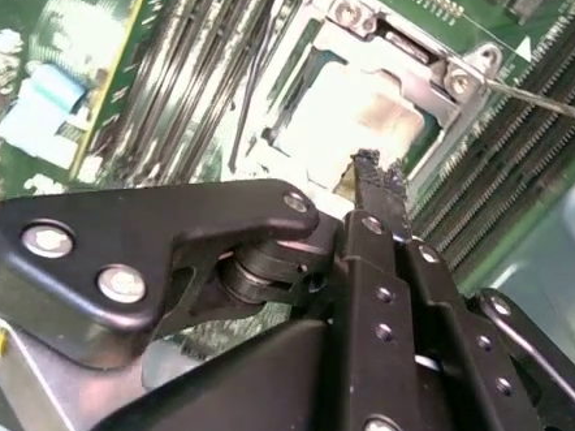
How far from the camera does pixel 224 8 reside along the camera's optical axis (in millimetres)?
176

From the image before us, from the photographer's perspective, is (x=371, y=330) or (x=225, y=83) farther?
(x=225, y=83)

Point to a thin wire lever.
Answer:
[563, 112]

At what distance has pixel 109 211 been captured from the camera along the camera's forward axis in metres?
0.08

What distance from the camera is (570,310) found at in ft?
0.58

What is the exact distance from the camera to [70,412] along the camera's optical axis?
2.55 inches

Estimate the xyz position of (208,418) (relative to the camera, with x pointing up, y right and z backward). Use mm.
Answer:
(-25, -9, -62)

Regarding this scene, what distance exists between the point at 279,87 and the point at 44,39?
8.4 cm

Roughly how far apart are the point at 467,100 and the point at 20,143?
0.17 metres

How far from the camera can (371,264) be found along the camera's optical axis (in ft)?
0.33

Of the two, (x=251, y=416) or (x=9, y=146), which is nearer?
(x=251, y=416)

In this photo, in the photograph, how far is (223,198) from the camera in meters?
0.10

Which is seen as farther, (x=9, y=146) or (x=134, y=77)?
(x=9, y=146)

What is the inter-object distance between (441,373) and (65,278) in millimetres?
64

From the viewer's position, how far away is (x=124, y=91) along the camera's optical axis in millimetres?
183

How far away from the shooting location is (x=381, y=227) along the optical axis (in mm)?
123

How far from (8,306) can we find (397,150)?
149mm

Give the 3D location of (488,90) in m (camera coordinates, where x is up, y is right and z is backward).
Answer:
(0.045, 0.073, -0.183)
